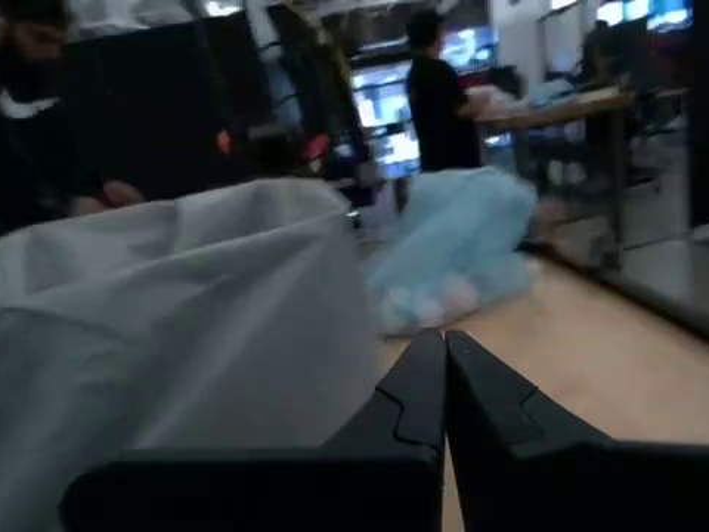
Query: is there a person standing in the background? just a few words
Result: yes, there is
Query: If I'm looking through this camera, how far away is the surface at (96, 324) (centimeters)? Roughly is fine. Use a full sentence.
Result: Looking through the camera, the surface at (96, 324) is about 14 cm away.
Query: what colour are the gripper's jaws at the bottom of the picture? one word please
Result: black
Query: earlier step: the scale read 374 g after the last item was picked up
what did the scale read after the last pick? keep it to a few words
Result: 374 g
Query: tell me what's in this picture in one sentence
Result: a blurry view past a dark gripper shows a large whitish fabric-like container and a light blue see-through bag on a light brown surface, with people and glowing screens in the room behind.
Query: please estimate depth for the spot located at (247, 318)
(Unit: centimeters) Roughly is fine. Use a full sentence.
Result: The camera's distance to the spot located at (247, 318) comes out to 15 cm.
Query: The surface at (445, 216) is how far from the camera (centimeters)? Roughly is fine. Use a full sentence.
Result: As far as I can tell, the surface at (445, 216) is 67 cm from the camera.
